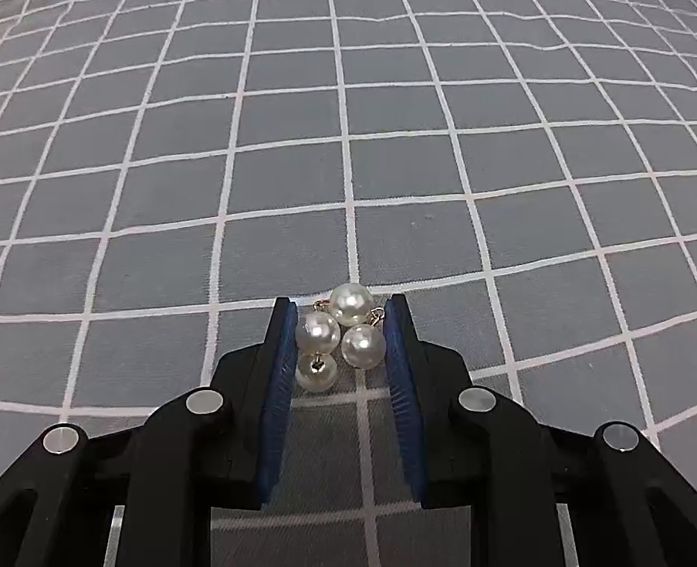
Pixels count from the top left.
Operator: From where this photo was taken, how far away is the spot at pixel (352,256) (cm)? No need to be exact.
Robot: 17 cm
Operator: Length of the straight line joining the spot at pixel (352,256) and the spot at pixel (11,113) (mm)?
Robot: 211 mm
